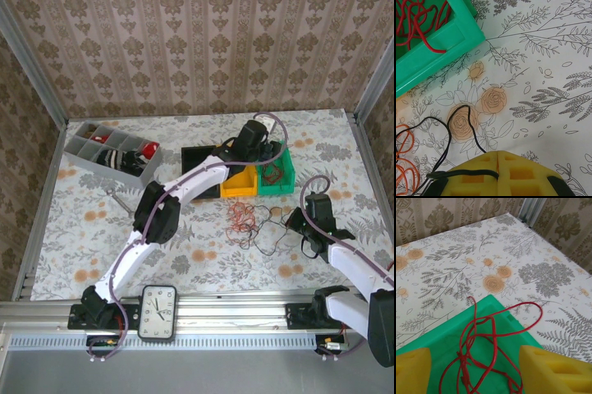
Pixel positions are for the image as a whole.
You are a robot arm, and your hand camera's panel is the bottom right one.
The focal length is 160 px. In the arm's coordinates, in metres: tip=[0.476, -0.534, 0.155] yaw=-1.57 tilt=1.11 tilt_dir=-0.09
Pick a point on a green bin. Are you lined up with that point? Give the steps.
Green bin: pixel (445, 328)
Going straight down, the gripper lands at: (457, 384)
Gap right in the picture: about -0.019 m
Gap up in the picture: about 0.037 m
Picture right, in the arm's axes = (cos(yaw), sin(yaw)) = (cos(-1.57), sin(-1.57)) = (0.001, -1.000)
Picture up, in the arm's axes = (-sin(yaw), cos(yaw)) = (1.000, 0.001)
Move = gap right * picture right + gap up * picture up = -0.019 * (0.001, -1.000) + 0.037 * (1.000, 0.001) = (0.037, 0.019) m
New position = tip + move = (0.476, -0.534) + (0.037, 0.019) = (0.513, -0.515) m
Distance to move = sqrt(0.037^2 + 0.019^2) = 0.042 m
Lined up (within 0.02 m)? 0.042 >= 0.02, so no
